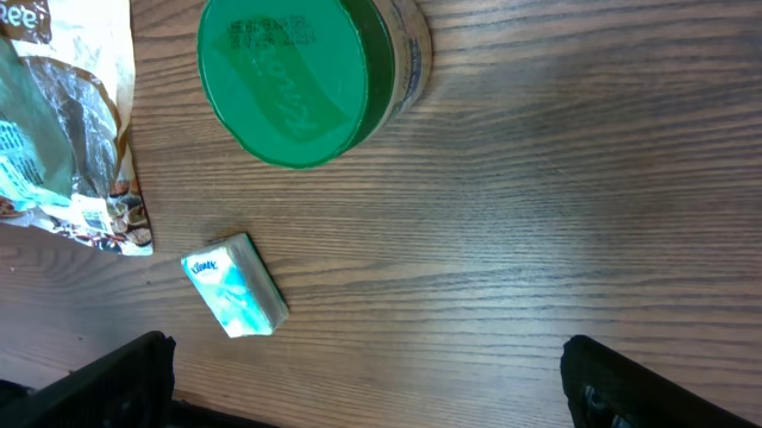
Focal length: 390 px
- If you pan a magnifier upward starting at the photo's bottom edge, which of the Kleenex pack at pixel (226, 271) or the green Knorr lid at pixel (298, 54) does it pass over first?
Options: the green Knorr lid | the Kleenex pack
- the Kleenex pack
- With only the camera's flash lighting them and equally reflective surfaces, which should I tell someone will look dimmer, the Kleenex pack at pixel (226, 271) or the green Knorr lid at pixel (298, 54)?
Options: the Kleenex pack | the green Knorr lid
- the Kleenex pack
- Which of the Kleenex pack at pixel (226, 271) or the green Knorr lid at pixel (298, 54) has the larger y coordinate if y increases upward in the image?
Options: the Kleenex pack | the green Knorr lid
- the green Knorr lid
